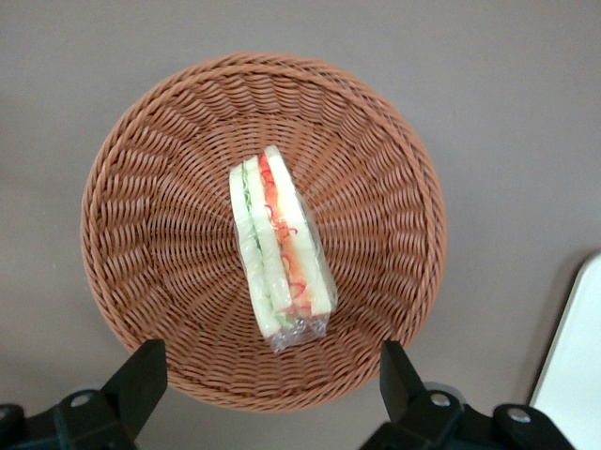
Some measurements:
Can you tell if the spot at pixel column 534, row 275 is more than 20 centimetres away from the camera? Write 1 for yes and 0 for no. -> 1
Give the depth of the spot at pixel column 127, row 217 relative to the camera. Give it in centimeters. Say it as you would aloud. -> Thirty-one centimetres.
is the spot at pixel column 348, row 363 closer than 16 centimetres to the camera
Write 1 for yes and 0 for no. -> 0
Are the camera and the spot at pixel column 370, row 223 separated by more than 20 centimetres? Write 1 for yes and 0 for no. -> 1
